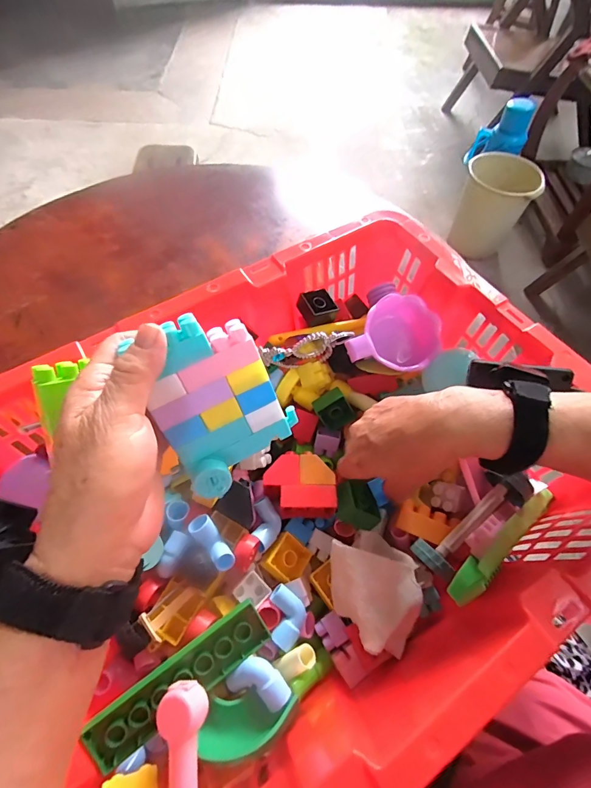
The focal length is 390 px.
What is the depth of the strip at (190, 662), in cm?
27.3
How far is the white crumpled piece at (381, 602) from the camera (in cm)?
30.4
